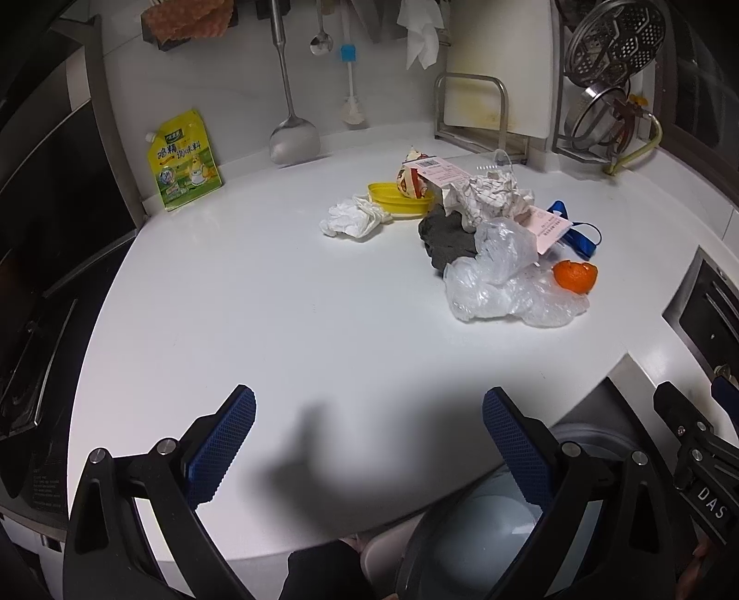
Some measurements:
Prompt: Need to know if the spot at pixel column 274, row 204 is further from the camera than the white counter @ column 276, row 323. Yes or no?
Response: Yes.

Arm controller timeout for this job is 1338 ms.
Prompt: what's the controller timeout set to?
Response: It's set to 1338 ms.

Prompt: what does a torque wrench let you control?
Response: How tight a fastener gets.

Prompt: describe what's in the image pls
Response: A gripper with two blue-padded jaws is over a white kitchen counter with a pile of crumpled tissues, plastic bags and other trash, plus a green-yellow pouch and utensils hanging along the wall.

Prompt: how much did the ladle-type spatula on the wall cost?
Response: Can't tell from a photo.

